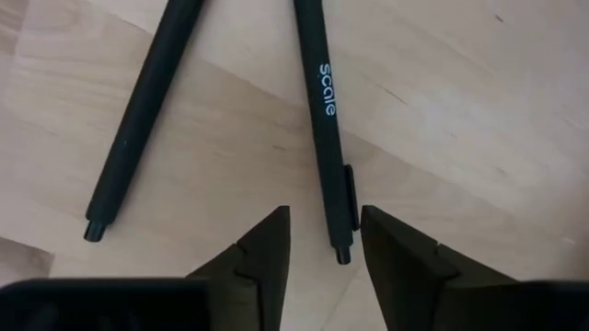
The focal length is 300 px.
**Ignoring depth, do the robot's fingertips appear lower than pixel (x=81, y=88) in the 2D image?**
Yes.

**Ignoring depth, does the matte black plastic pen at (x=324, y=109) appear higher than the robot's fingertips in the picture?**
Yes.

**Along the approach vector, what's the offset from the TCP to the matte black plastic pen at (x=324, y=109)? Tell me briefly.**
Looks like 2.2 cm.

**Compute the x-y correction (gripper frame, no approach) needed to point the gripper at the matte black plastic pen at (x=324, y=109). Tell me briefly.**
Move the gripper 0.1 cm right and 3.5 cm up.

